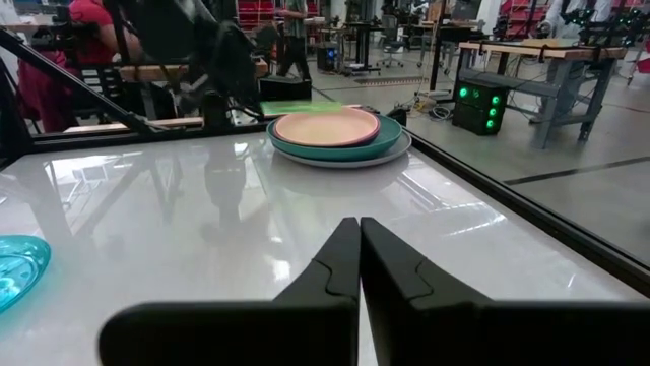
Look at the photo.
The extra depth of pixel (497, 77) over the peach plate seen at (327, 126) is 273 cm.
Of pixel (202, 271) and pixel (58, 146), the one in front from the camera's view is pixel (202, 271).
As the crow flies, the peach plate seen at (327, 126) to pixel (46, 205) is 45 cm.
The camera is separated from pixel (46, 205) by 45 cm.
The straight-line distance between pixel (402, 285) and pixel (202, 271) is 31 cm.
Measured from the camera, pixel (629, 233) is 183 cm away.
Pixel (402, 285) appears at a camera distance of 6 cm.
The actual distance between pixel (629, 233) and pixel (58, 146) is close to 255 cm.
